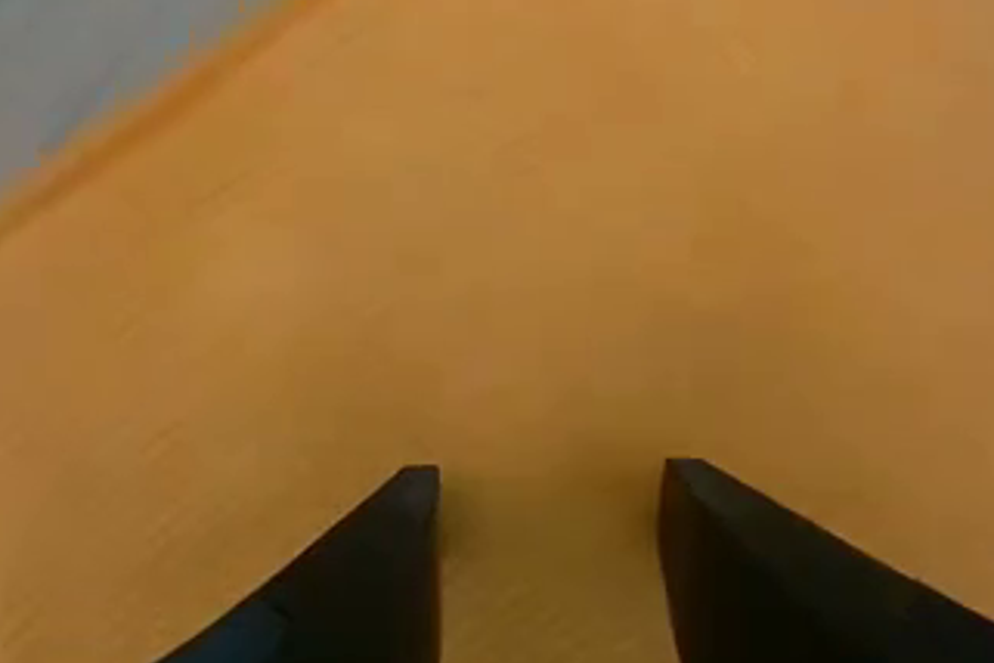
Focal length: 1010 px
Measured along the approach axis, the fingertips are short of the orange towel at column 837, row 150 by 2.1cm.
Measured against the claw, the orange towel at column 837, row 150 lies right.
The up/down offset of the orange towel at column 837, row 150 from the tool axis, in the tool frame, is 3.6cm up.
